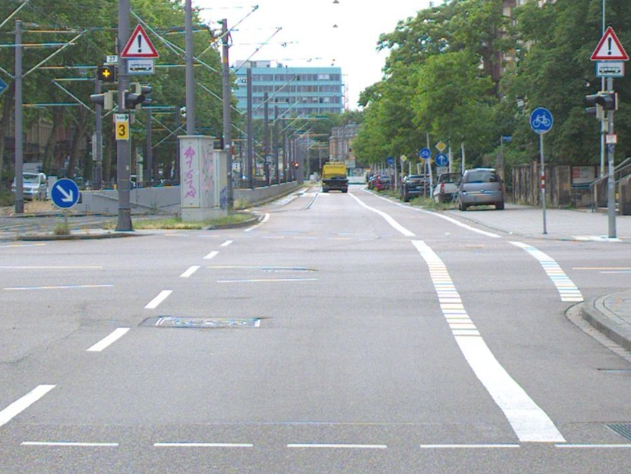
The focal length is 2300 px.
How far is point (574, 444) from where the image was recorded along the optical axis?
12486 mm

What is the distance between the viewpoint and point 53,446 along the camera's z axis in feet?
40.0

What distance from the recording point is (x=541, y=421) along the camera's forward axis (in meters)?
13.7

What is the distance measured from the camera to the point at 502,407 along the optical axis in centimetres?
1462

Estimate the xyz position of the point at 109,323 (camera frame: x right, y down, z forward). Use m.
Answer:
(-1.99, 0.83, 22.27)

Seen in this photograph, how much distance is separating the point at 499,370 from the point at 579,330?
456 cm

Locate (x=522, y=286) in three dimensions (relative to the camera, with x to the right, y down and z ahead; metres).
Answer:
(2.59, 0.61, 28.78)

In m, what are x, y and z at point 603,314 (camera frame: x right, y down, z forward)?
(2.96, 0.79, 23.60)

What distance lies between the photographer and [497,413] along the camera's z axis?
561 inches

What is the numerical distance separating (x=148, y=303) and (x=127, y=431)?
12.4 metres

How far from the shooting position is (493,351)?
20.0 metres

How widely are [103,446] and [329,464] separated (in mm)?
1375

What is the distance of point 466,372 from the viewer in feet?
57.8

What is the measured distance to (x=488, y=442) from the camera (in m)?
12.6

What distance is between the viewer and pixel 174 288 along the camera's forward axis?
27897mm
